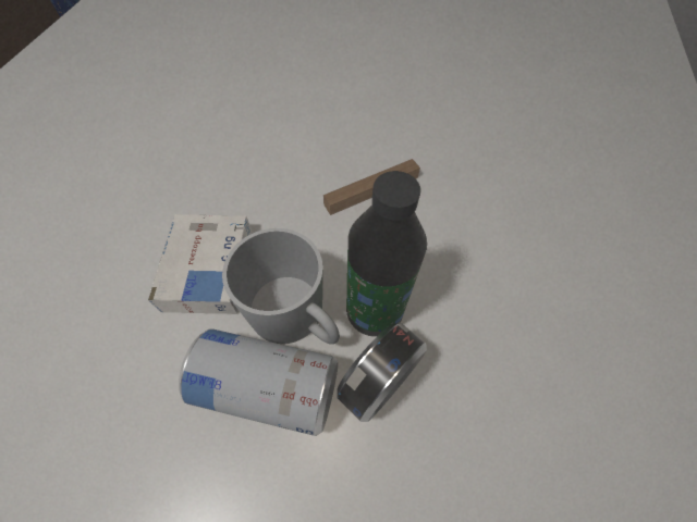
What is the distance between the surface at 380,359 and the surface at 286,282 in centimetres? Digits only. 16
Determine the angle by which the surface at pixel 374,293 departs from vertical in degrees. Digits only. 0
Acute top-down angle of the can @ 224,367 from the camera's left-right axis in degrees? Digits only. 13
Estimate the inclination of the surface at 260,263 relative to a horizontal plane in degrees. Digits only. 87
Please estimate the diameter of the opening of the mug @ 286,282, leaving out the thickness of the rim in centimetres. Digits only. 8
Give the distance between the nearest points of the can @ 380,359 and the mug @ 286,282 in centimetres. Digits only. 3
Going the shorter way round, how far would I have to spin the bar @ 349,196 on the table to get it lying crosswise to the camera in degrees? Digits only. 29
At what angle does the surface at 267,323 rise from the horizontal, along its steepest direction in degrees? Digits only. 87
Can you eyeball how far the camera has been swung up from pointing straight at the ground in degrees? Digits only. 30
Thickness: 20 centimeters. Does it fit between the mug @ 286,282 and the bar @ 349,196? No
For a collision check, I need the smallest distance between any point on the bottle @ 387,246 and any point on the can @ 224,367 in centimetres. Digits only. 4
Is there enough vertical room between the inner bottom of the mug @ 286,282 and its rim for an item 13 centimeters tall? No
